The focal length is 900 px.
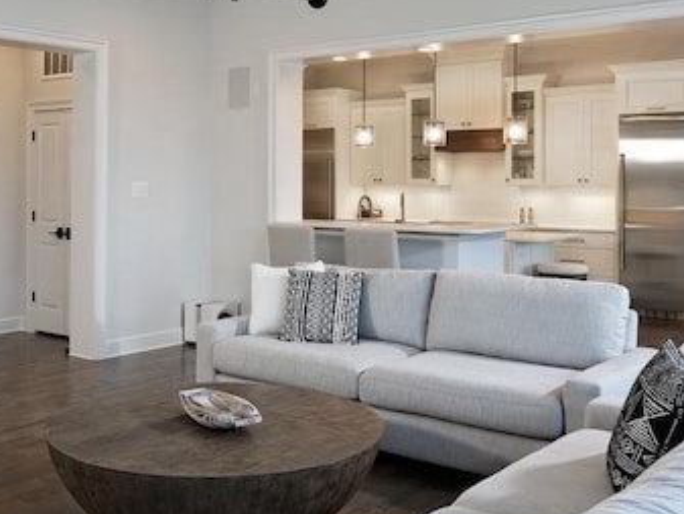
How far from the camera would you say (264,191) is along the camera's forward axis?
7142 millimetres

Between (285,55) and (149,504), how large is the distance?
191 inches

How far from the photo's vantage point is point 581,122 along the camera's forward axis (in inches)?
369

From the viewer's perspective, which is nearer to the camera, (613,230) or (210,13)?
(210,13)

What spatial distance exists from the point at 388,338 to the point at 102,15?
11.5 ft

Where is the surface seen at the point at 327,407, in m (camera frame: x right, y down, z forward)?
(-0.06, 0.59, 3.53)

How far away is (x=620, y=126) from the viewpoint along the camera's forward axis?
351 inches

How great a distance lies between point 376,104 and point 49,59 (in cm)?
415

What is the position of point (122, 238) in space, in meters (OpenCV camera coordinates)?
(-1.70, -0.14, 6.87)

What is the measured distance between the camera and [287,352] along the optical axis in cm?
457

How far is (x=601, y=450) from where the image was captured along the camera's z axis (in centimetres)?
291

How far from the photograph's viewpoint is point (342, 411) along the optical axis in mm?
3479

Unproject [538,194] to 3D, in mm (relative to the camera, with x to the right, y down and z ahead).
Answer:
(2107, -678, 9856)

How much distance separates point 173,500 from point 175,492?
31 millimetres

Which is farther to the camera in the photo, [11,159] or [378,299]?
[11,159]

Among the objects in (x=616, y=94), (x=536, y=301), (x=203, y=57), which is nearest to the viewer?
(x=536, y=301)

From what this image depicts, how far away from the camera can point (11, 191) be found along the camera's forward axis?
310 inches

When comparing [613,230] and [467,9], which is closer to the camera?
[467,9]

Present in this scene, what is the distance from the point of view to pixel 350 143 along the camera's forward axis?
1074 centimetres

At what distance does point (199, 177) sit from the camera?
24.5 feet

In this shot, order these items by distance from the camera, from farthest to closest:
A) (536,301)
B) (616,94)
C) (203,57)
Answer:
1. (616,94)
2. (203,57)
3. (536,301)

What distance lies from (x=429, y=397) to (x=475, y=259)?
297 cm

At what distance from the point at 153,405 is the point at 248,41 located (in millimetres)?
4339
